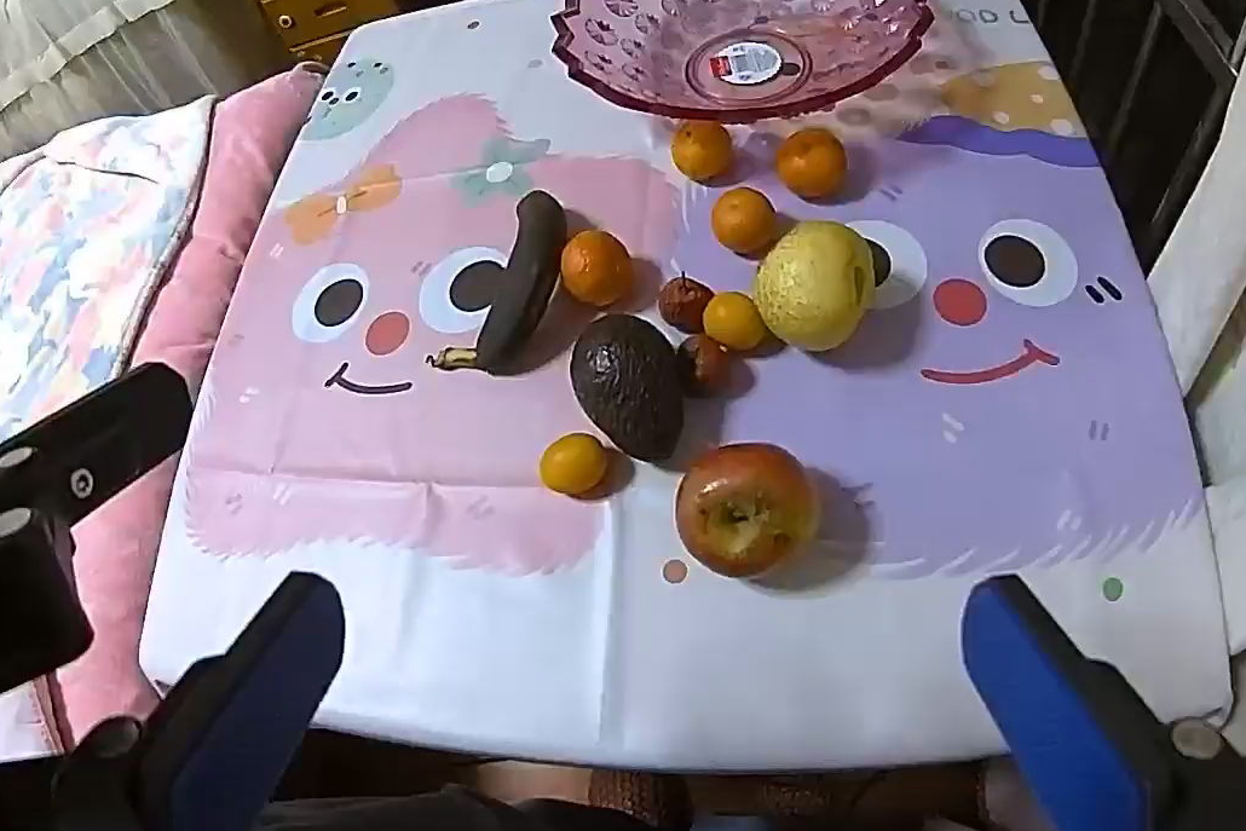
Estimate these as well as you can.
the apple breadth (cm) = 6.5
